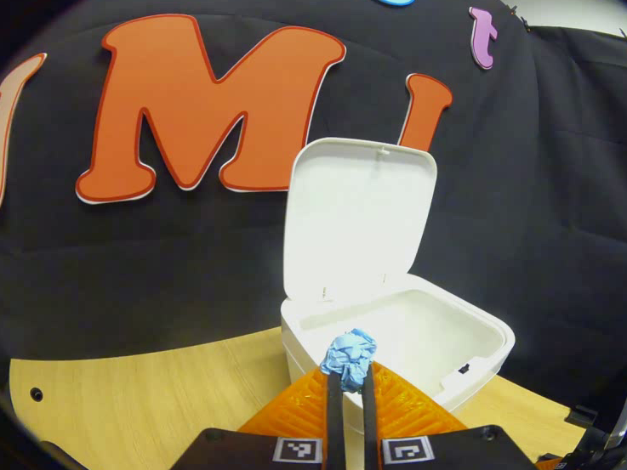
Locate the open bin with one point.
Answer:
(401,333)

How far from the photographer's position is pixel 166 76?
26.0 cm

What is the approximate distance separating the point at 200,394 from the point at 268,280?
0.912 ft

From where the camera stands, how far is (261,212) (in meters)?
0.440

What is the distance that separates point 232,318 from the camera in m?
0.491

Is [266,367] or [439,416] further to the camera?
[266,367]

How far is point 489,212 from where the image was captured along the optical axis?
1.987 ft

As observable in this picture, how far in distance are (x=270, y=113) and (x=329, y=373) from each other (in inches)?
14.79

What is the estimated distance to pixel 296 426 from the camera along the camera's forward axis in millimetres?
74

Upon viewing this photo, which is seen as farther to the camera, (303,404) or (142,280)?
(142,280)

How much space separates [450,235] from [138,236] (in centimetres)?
68.3

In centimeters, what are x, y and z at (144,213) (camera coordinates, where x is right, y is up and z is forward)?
(-24.8, 3.7, 34.0)

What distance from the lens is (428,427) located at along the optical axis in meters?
0.065

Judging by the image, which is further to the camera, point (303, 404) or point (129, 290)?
point (129, 290)

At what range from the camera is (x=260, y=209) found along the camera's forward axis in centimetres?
43.7

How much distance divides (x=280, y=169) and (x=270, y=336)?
0.385m

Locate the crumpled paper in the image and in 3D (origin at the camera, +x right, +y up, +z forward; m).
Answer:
[348,357], at (0.015, -0.067, 0.119)

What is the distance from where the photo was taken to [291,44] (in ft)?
1.024

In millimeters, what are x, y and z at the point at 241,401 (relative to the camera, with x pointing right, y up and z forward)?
(-132, -310, 364)
